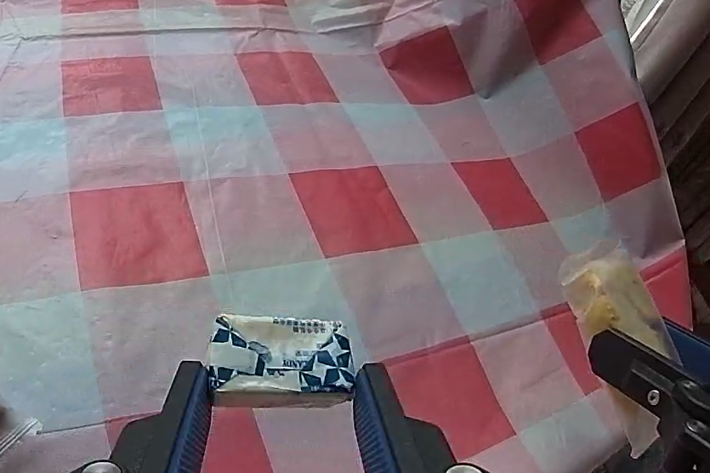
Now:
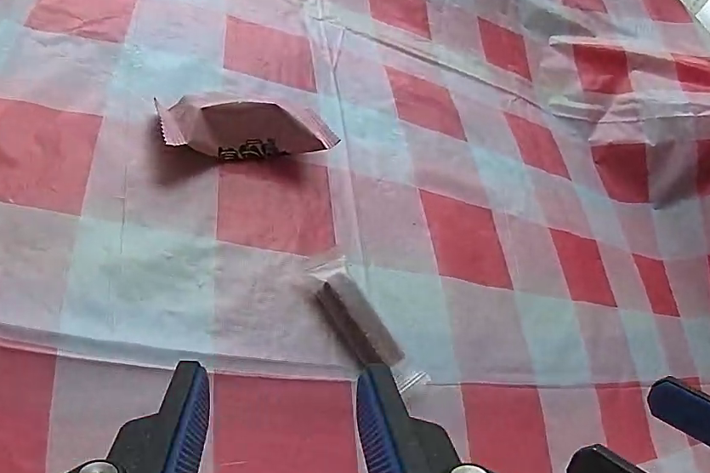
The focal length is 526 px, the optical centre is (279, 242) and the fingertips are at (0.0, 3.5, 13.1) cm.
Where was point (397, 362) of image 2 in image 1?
out of view
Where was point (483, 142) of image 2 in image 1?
[191, 102]
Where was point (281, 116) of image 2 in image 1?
out of view
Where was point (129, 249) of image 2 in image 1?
out of view
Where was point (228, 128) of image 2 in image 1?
out of view
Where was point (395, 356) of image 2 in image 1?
out of view
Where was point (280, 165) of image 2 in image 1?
out of view
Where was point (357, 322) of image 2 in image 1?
out of view
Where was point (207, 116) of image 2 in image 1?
out of view
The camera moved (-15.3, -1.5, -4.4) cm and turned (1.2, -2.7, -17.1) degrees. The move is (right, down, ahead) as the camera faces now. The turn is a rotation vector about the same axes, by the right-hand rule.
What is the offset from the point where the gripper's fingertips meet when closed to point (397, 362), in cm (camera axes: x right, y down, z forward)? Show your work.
Match in image 1: out of view, so can't triangulate
Depth by eye ≈ 20.4 cm
Right of the camera ≈ 4.8 cm
Down from the camera ≈ 4.8 cm
From the fingertips = (right, down, depth) − fingertips = (4.8, 4.8, 20.4) − (0.0, 3.5, 13.1) = (4.8, 1.3, 7.3) cm
Between the fingers? no
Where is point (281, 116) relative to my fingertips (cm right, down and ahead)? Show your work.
Match in image 1: out of view, so can't triangulate
Depth by eye ≈ 23.5 cm
Right of the camera = (x − centre x) × depth / focal length = (281 − 279) × 23.5 / 526 = 0.1 cm
Down from the camera = (y − centre y) × depth / focal length = (116 − 242) × 23.5 / 526 = -5.6 cm
From the fingertips = (right, down, depth) − fingertips = (0.1, -5.6, 23.5) − (0.0, 3.5, 13.1) = (0.1, -9.1, 10.4) cm
Between the fingers? no
